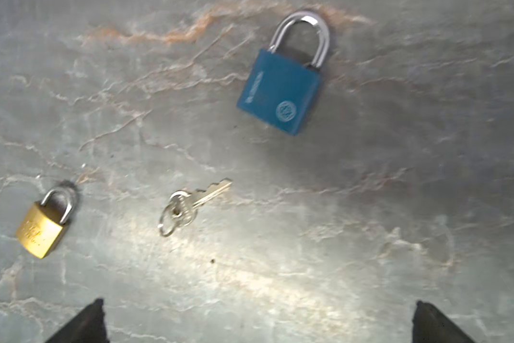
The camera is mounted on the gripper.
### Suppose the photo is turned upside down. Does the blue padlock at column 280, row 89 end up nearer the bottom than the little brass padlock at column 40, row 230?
yes

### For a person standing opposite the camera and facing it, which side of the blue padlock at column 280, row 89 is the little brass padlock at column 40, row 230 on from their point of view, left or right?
right

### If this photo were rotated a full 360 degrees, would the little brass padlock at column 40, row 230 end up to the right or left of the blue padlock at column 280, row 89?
left

